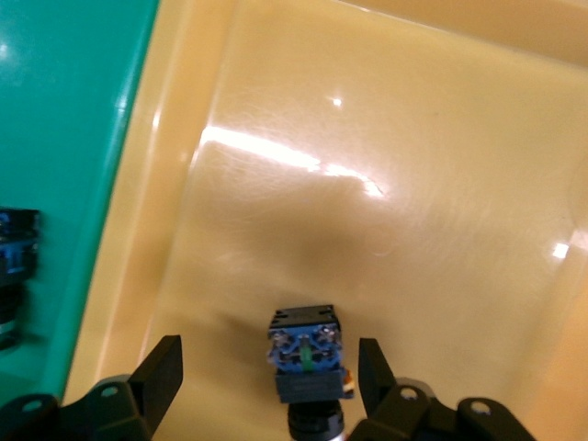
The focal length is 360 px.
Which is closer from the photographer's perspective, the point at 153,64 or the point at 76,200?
the point at 153,64

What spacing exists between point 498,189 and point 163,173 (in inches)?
6.79

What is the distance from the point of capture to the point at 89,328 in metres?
0.175

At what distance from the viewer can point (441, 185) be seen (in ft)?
0.612

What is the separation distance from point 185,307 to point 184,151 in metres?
0.085

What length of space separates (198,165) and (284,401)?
0.127m

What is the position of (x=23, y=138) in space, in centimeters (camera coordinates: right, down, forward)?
(-15.0, -4.6, 19.4)

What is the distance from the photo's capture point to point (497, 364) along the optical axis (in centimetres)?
19.5

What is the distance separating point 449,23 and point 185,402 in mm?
249

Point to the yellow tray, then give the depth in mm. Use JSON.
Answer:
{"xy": [414, 185], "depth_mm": 187}

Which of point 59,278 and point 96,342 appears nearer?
point 96,342

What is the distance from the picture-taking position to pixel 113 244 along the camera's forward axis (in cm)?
17.0

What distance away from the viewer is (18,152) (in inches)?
7.67

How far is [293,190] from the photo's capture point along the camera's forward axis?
0.190m

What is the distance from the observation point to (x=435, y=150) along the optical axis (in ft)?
0.608

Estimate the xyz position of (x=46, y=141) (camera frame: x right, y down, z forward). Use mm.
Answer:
(-138, -45, 194)

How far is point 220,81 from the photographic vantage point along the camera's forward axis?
0.186 metres

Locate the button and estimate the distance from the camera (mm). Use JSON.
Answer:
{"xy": [304, 362], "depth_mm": 170}
